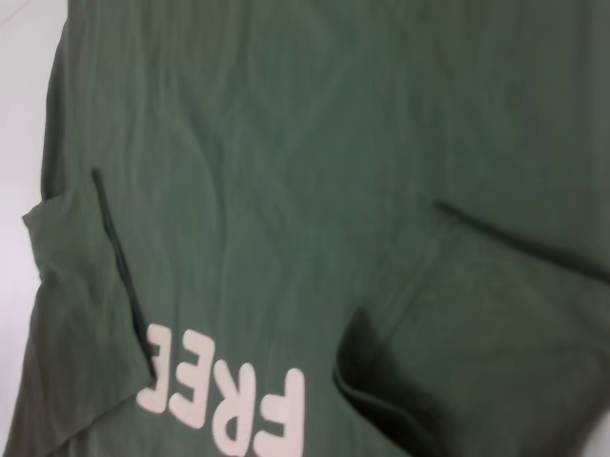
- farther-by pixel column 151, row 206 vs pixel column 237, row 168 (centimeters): 6
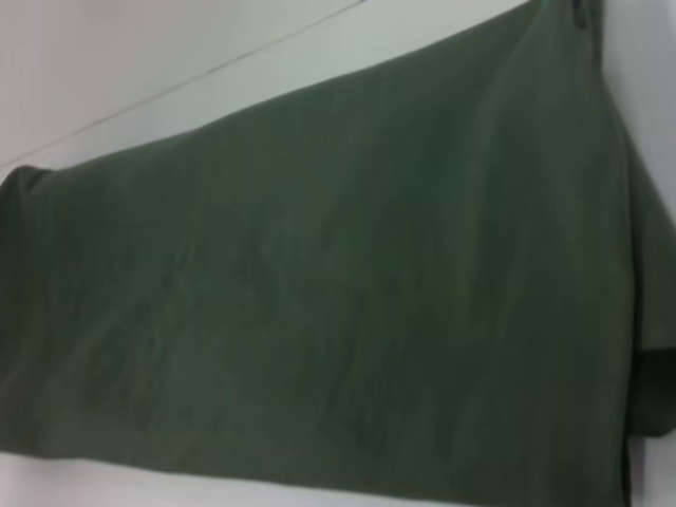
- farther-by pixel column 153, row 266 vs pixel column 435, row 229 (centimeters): 13
